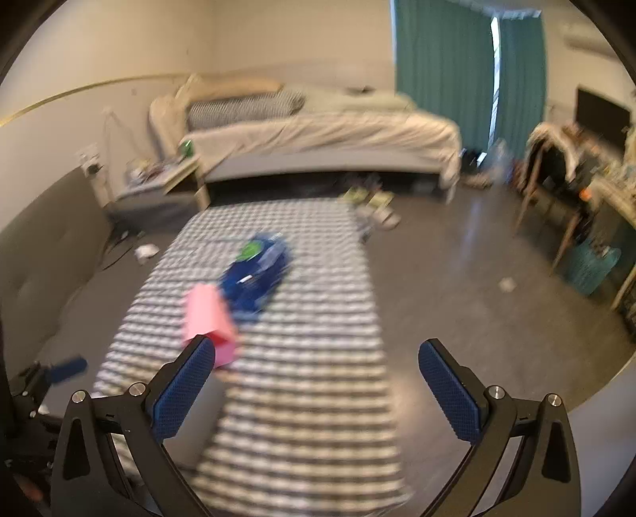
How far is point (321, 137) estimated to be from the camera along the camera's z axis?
4.616 ft

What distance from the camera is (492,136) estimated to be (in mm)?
2490

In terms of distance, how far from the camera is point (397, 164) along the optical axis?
4.866 ft

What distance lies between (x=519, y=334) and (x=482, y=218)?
3.337 feet

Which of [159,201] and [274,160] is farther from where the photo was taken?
[274,160]

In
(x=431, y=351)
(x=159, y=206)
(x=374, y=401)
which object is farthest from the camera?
(x=159, y=206)

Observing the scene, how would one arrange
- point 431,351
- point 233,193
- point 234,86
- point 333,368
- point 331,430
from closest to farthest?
point 431,351
point 331,430
point 333,368
point 234,86
point 233,193

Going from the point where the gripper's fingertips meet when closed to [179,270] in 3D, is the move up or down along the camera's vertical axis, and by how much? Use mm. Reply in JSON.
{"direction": "up", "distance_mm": 30}

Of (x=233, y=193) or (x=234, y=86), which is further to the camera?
(x=233, y=193)

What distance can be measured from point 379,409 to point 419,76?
3.37 m

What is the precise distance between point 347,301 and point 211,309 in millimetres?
178

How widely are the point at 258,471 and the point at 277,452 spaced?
0.03 metres

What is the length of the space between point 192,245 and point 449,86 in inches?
135.88

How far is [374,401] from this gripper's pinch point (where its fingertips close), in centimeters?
15.3

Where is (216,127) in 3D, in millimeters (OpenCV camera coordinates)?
(-736, -1011, 1460)

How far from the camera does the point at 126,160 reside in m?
1.06

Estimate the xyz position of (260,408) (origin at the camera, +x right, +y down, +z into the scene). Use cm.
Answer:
(-6.1, 15.0, 22.5)

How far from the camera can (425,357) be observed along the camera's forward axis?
98 millimetres

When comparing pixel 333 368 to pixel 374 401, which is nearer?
pixel 374 401

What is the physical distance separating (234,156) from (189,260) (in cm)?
130.8

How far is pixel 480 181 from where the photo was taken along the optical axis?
6.236 feet

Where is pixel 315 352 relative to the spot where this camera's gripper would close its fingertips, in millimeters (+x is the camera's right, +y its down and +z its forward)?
(-4, 64, 148)

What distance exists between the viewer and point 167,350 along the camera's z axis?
276 mm

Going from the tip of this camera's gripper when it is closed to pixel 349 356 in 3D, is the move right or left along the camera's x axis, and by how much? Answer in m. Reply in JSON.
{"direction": "right", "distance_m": 0.036}

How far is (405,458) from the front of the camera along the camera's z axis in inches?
20.05

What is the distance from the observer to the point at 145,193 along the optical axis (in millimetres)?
1038

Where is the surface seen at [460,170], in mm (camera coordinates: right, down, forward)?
(1625, -1099, 2279)
